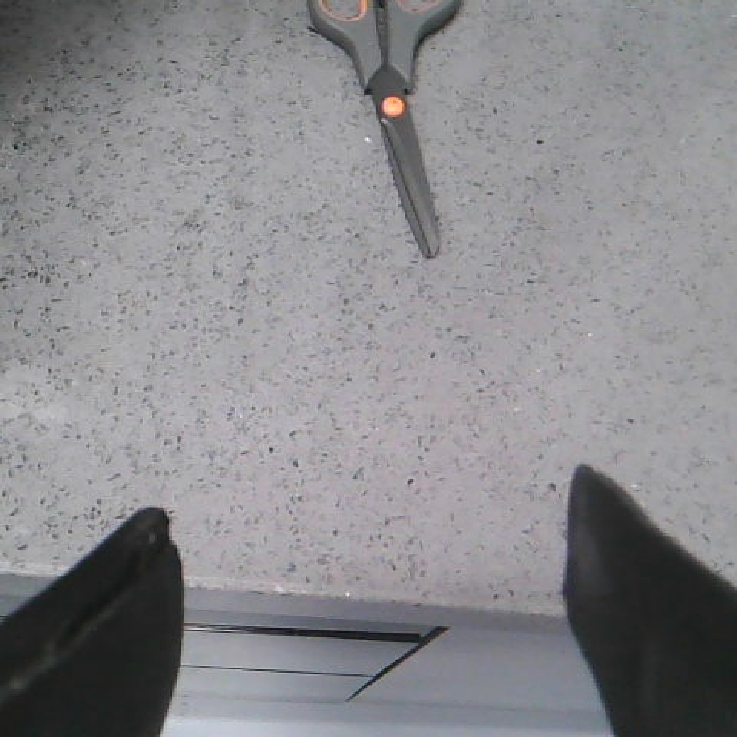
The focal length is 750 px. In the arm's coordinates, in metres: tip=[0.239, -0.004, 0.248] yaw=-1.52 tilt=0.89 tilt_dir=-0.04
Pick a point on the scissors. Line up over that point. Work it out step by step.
Scissors: at (380, 37)
Going straight down, the gripper lands at: (337, 681)
Offset right in the image ≈ 0.021 m
Offset up in the image ≈ 0.288 m
Image right, in the arm's axes = (cos(yaw), sin(yaw)) = (cos(-1.52), sin(-1.52)) = (0.051, -0.999)
Image up, in the arm's axes = (-sin(yaw), cos(yaw)) = (0.999, 0.051)
Move = offset right × image right + offset up × image up = 0.021 × (0.051, -0.999) + 0.288 × (0.999, 0.051) = (0.289, -0.006) m
Goal = tip + move = (0.239, -0.004) + (0.289, -0.006) = (0.528, -0.010) m
Distance to move = √(0.289² + (-0.006)²) = 0.289 m
Already lined up (within 0.02 m)? 0.289 ≥ 0.02, so no
